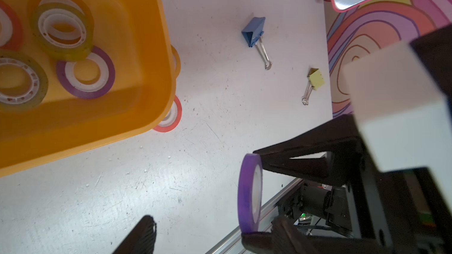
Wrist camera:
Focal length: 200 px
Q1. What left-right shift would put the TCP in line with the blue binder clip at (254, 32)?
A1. That's 3.0 inches to the right.

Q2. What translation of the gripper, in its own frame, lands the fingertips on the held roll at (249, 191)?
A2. The gripper should go 1.1 inches to the right, 1.0 inches down and 1.7 inches forward.

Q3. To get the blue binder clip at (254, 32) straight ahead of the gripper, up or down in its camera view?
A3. Move up in the image.

